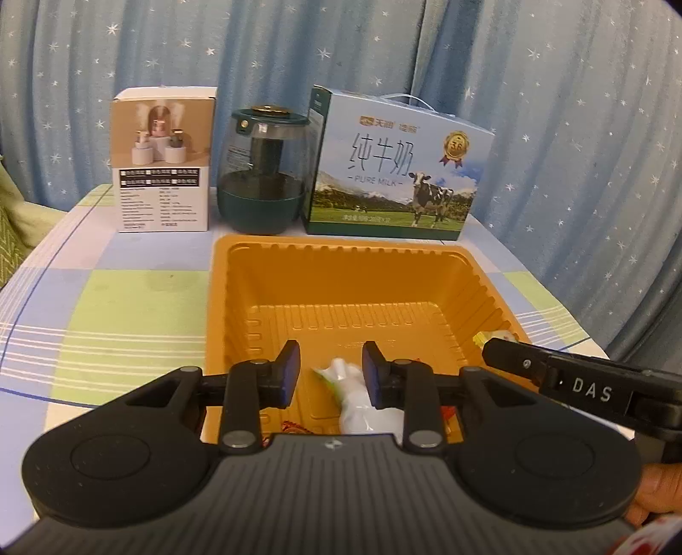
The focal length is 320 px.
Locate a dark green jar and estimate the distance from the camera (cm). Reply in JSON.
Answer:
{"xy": [262, 170], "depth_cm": 38.2}

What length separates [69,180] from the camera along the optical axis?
0.730 m

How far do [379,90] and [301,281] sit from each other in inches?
16.07

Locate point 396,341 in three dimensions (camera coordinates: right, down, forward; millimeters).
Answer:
(64, 72, 311)

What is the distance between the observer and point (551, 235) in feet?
2.370

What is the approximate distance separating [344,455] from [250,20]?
736mm

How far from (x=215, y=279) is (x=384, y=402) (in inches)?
7.07

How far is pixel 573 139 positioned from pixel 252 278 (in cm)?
80.0

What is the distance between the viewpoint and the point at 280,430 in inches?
8.51

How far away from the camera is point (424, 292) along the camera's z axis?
35.6 cm

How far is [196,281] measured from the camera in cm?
33.0

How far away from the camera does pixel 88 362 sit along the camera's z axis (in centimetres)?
21.2

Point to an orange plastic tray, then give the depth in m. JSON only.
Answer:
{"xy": [341, 272], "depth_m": 0.315}

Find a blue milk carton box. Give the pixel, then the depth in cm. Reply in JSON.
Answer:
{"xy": [396, 166], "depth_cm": 42.9}

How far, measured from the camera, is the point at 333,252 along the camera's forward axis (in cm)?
30.2

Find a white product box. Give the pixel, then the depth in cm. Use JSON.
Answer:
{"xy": [164, 162], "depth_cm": 34.1}

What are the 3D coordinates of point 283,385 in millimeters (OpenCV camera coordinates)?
(-15, 36, 94)

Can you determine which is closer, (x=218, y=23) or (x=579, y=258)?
(x=218, y=23)

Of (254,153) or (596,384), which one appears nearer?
(596,384)

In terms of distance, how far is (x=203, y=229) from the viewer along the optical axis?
1.343ft

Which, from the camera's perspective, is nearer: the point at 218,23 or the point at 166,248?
the point at 166,248
